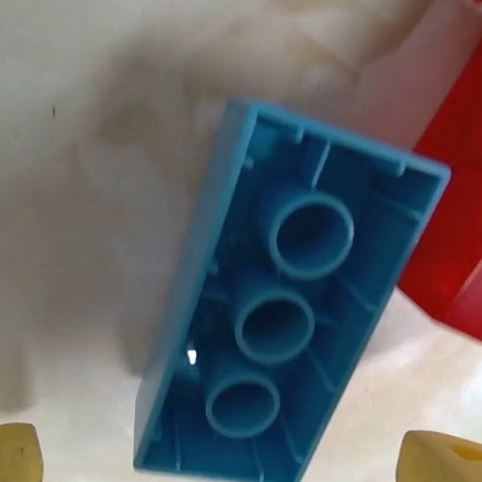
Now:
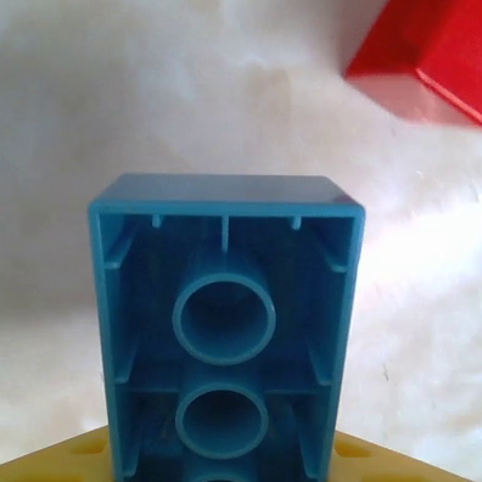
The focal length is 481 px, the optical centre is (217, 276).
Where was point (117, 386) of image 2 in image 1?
on the gripper
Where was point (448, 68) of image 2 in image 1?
[476, 311]
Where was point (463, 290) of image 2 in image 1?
out of view
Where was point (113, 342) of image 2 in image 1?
on the gripper
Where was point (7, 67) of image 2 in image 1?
out of view
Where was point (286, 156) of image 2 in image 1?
hidden
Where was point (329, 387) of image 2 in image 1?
on the gripper
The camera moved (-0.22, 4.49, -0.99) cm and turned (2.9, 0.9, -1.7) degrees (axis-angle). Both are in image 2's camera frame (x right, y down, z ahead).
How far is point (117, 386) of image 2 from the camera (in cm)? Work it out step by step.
Same point in image 1: it moves with the camera, so can't triangulate
Depth ≈ 6.5 cm
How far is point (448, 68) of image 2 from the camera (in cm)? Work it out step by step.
Same point in image 1: (476, 311)
Lens distortion: small
Corrected for the turn = (476, 311) rotated by (-2.9, -0.9, 1.7) degrees = (466, 343)
Parallax in y = 343 - 68 = 275 px
Pixels from centre = 343 - 276 = 67 px
Depth = (focal length * move down - pixels from centre * move ahead) / parallax = (481 * 4.49 - 67 * (-0.99)) / 275 = (2159.69 - (-66.33)) / 275 = 2226.02 / 275 = 8.1 cm
